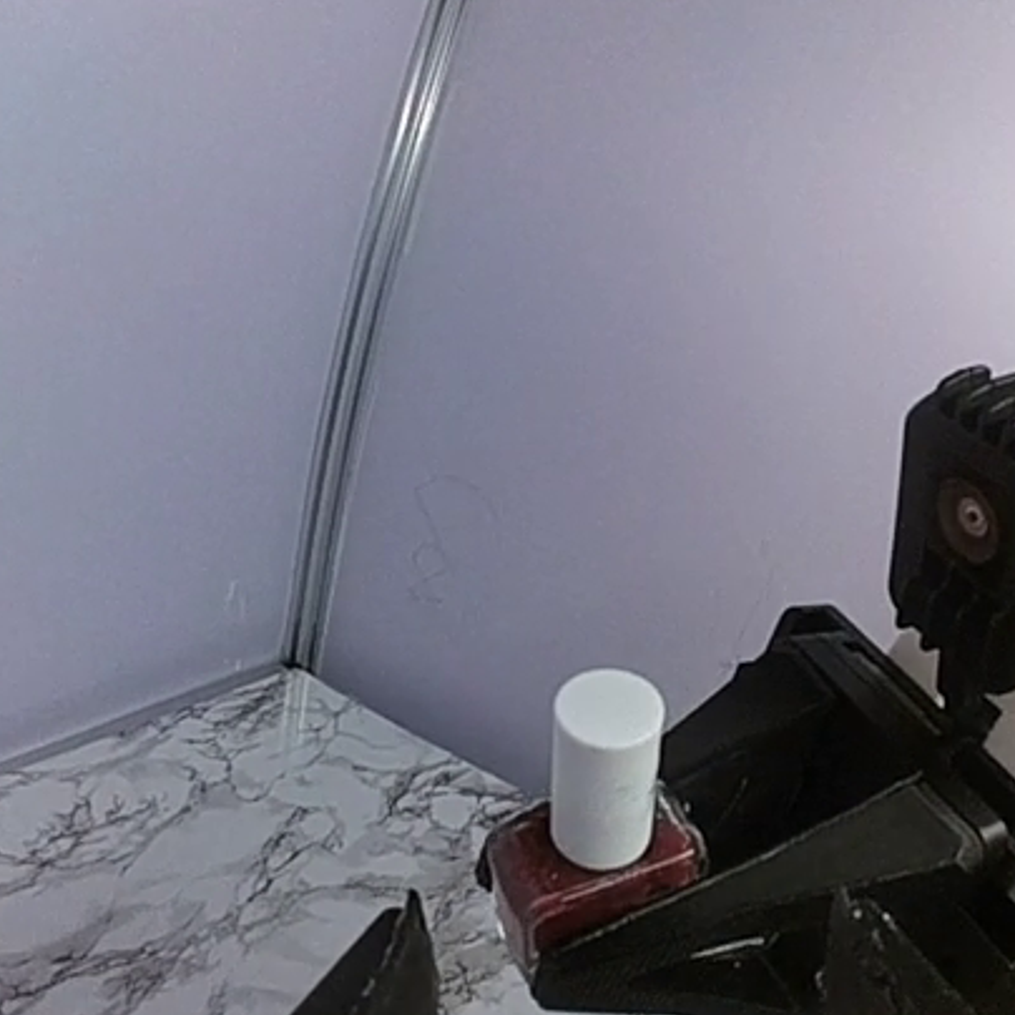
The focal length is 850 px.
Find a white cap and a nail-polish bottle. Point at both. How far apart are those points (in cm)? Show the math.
White cap: pixel (609, 709), depth: about 11.7 cm
Nail-polish bottle: pixel (581, 860), depth: about 12.8 cm
Difference in the image plane: about 2.9 cm
Depth difference = 12.8 - 11.7 = 1.1 cm
Straight-line distance = sqrt(difference in the image plane^2 + depth difference^2) = sqrt(2.9^2 + 1.1^2) = 3.1 cm
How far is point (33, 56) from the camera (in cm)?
42.5
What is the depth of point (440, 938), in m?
0.538
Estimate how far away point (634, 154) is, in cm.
71.1
